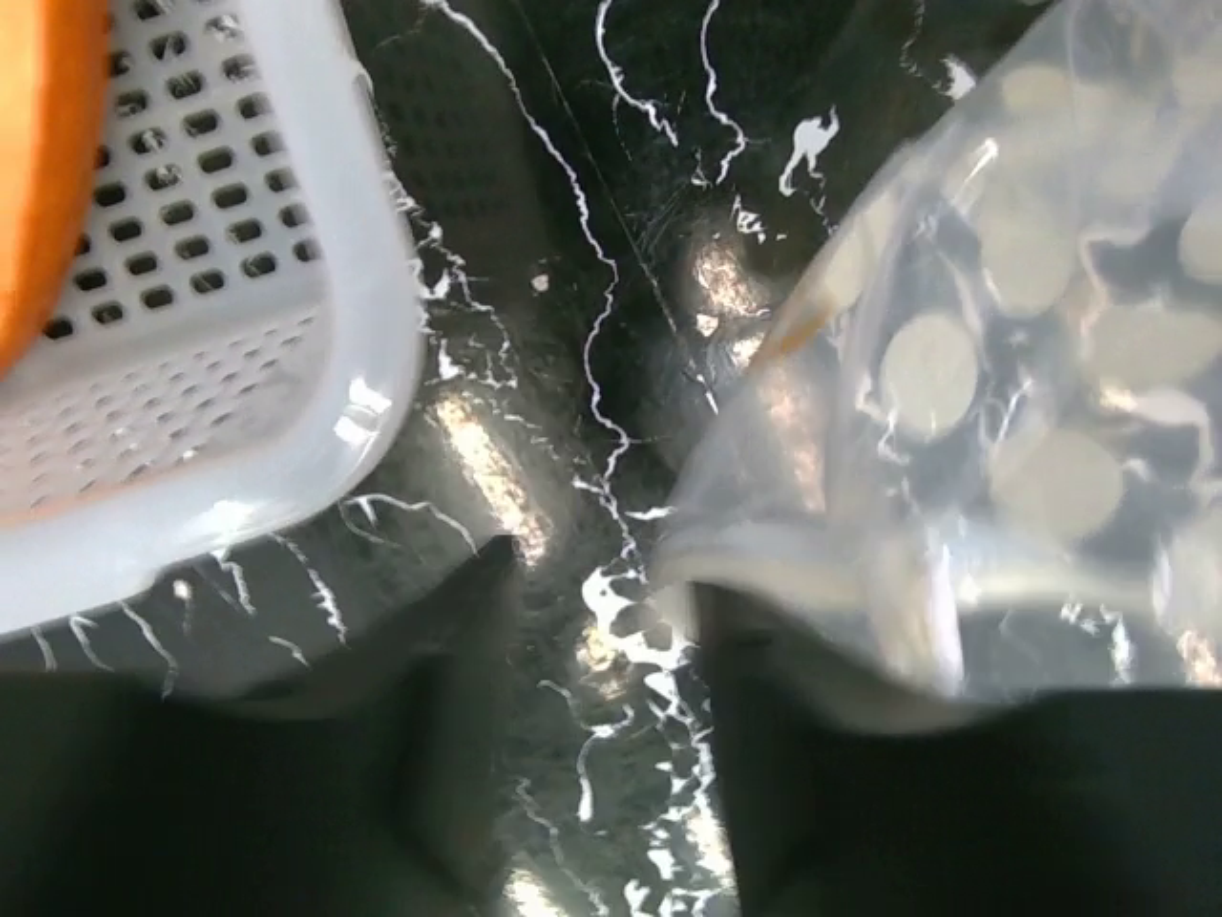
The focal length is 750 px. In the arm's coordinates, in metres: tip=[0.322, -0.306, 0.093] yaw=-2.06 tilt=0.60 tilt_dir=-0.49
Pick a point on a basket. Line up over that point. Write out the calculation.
Basket: pixel (218, 377)
Spot straight below the gripper: (607, 461)
Offset right in the image ~ -0.093 m
Offset up in the image ~ 0.031 m
Image right, in the arm's axes = (cos(yaw), sin(yaw)) = (cos(-2.06), sin(-2.06)) = (-0.470, -0.883)
Image up, in the arm's axes = (-sin(yaw), cos(yaw)) = (0.883, -0.470)
Move = offset right * image right + offset up * image up = -0.093 * (-0.470, -0.883) + 0.031 * (0.883, -0.470) = (0.071, 0.068) m
Goal = tip + move = (0.322, -0.306) + (0.071, 0.068) = (0.393, -0.238) m
Distance to move = sqrt(0.071**2 + 0.068**2) = 0.098 m
Lined up already (within 0.02 m)? 0.098 >= 0.02, so no
